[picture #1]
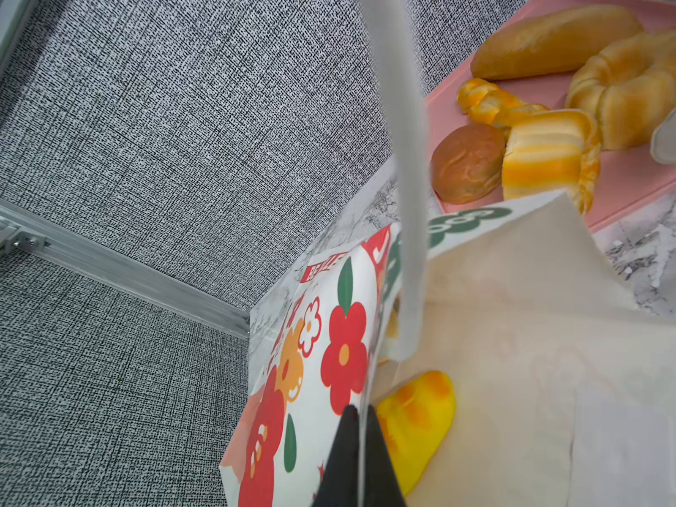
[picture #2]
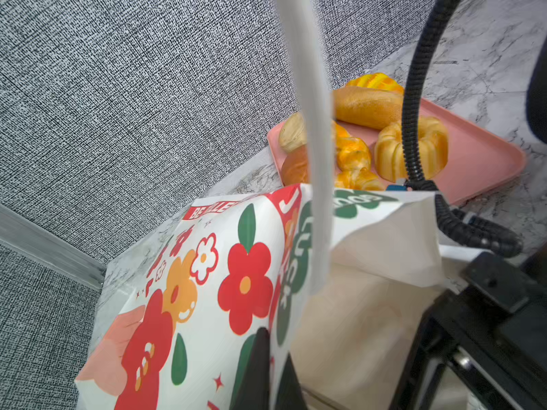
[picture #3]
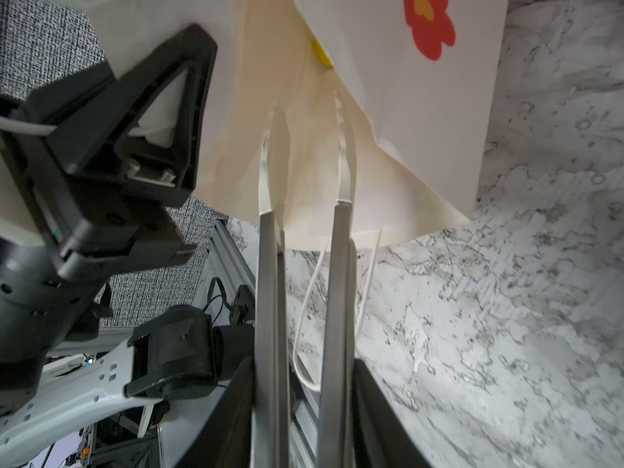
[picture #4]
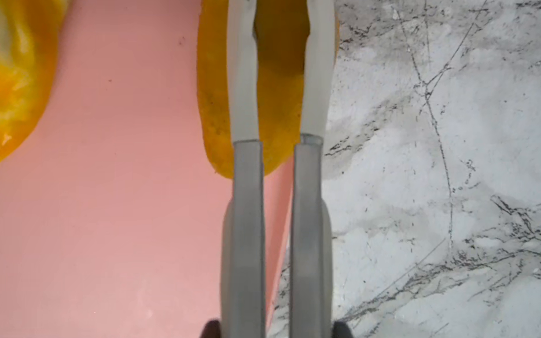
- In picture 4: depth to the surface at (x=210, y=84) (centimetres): 14
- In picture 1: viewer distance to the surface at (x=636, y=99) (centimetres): 21
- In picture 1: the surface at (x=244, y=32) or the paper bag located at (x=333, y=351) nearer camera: paper bag located at (x=333, y=351)
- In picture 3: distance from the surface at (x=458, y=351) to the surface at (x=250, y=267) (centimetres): 32
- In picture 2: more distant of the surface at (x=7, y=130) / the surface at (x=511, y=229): surface at (x=7, y=130)
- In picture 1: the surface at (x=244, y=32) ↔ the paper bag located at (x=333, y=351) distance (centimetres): 49
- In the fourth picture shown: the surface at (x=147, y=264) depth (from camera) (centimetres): 20
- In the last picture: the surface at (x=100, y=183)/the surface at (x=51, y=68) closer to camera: surface at (x=51, y=68)
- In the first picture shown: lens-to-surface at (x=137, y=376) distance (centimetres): 47
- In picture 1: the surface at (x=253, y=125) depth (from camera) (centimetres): 50
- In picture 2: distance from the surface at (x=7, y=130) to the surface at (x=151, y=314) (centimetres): 49
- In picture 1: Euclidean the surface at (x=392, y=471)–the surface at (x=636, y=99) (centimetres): 31
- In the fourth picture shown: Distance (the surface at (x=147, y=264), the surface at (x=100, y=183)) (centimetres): 4
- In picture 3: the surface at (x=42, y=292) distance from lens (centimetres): 13
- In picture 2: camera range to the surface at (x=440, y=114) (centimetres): 36
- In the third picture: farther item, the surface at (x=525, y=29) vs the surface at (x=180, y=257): surface at (x=525, y=29)
